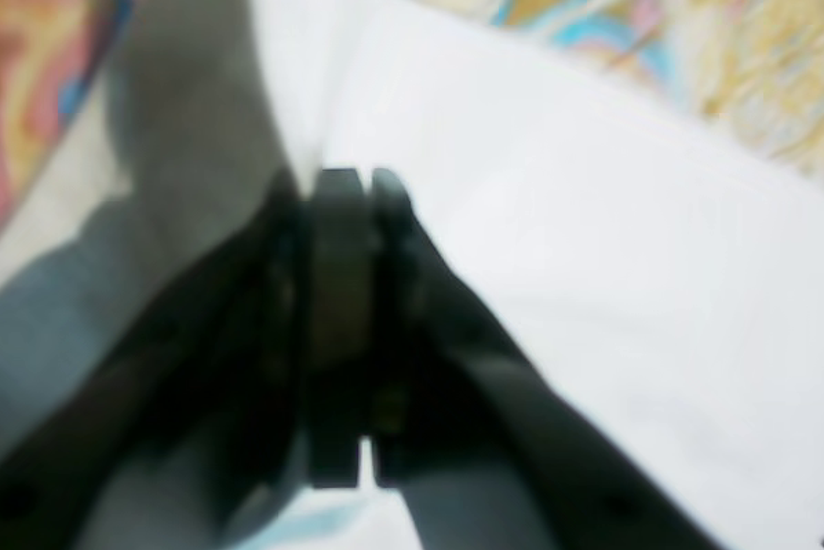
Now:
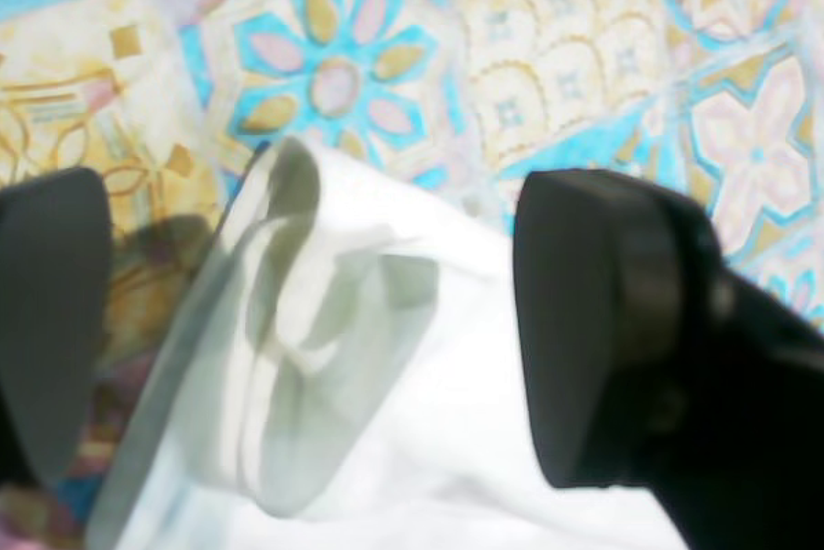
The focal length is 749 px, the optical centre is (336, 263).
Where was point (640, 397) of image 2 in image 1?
on the gripper
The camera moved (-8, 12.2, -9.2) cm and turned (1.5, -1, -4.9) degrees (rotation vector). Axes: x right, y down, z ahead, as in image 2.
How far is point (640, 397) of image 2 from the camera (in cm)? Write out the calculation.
Match in image 1: it moves with the camera, so can't triangulate
Estimated depth ≈ 7.9 cm
